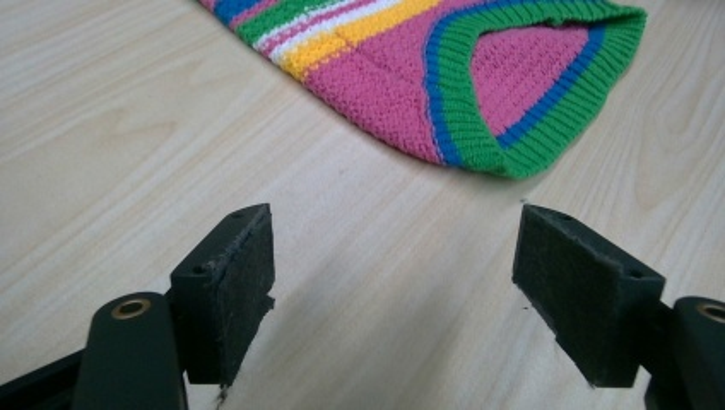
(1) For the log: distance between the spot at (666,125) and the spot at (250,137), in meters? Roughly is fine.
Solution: 0.19 meters
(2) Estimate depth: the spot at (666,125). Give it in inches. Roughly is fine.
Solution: 7 inches
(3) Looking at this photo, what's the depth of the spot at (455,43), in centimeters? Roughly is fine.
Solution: 18 centimeters
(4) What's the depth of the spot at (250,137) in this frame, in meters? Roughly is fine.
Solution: 0.15 meters
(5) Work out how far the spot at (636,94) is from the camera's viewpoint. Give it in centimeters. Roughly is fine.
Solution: 18 centimeters
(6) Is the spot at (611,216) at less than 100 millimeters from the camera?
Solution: no
